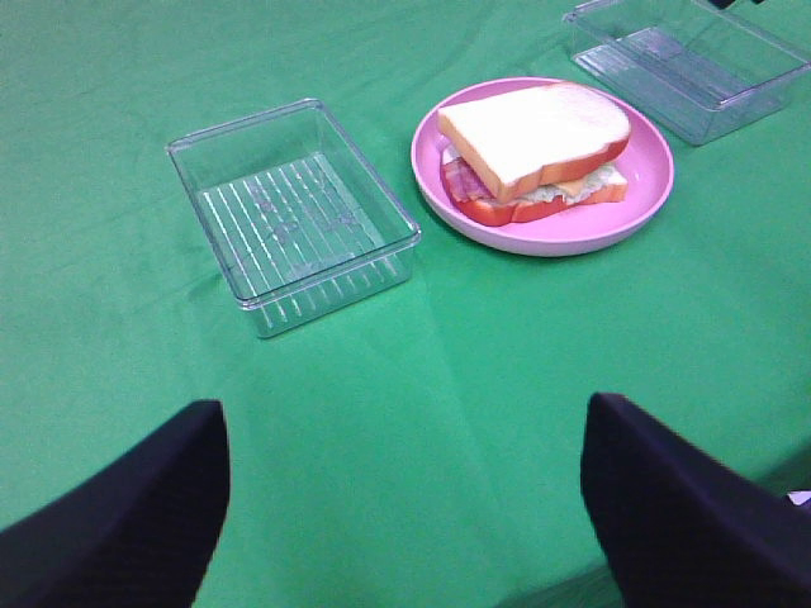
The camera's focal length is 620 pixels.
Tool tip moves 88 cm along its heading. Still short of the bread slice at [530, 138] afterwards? nope
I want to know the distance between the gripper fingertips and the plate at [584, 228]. 40.5 cm
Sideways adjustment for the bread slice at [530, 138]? right 10.5 cm
